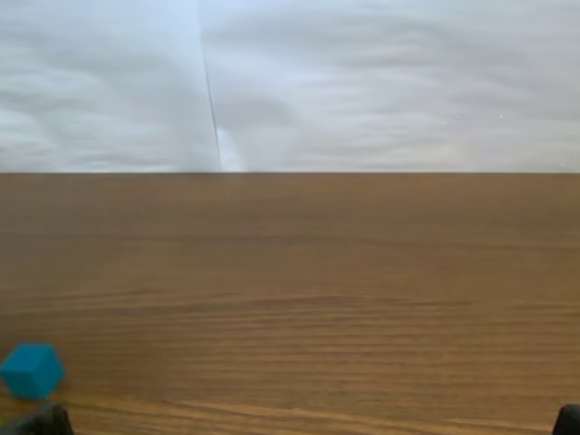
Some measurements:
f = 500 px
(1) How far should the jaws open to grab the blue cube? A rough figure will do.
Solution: 0.04 m
